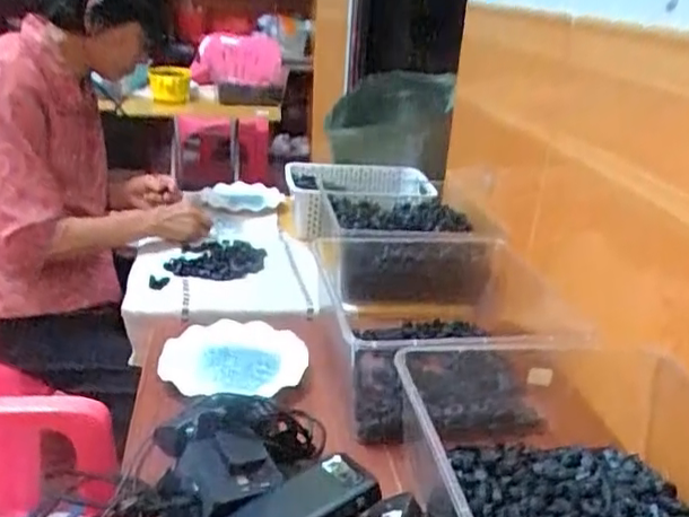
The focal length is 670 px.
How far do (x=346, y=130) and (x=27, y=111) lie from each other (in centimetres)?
111.7

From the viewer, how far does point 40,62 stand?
1.29m

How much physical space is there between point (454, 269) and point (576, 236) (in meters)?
0.30

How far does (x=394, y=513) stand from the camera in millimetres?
616

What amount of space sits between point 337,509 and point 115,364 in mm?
861

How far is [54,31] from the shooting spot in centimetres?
126.8

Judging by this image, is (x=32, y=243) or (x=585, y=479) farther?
(x=32, y=243)

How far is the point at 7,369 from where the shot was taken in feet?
4.21

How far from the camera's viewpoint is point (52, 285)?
4.231ft

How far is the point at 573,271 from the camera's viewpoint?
4.549 feet

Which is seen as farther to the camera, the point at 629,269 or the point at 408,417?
the point at 629,269

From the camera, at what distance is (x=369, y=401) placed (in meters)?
0.84

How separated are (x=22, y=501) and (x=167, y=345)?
0.76 m

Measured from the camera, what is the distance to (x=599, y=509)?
2.095ft

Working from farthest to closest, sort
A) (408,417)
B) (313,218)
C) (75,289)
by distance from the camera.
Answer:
(313,218)
(75,289)
(408,417)

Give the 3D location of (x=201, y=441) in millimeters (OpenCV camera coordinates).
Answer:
(-137, 177, 644)

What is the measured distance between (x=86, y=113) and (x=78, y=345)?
0.47 m

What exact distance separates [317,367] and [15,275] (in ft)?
2.24

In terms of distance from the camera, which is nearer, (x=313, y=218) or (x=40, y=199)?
(x=40, y=199)

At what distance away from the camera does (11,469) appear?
136.3 cm

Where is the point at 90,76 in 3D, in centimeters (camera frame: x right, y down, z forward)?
(-53.4, -38.4, 141.1)

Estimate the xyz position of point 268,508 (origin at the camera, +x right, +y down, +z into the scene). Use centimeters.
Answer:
(-6.8, 22.3, 59.7)

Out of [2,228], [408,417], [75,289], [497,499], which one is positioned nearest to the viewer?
[497,499]
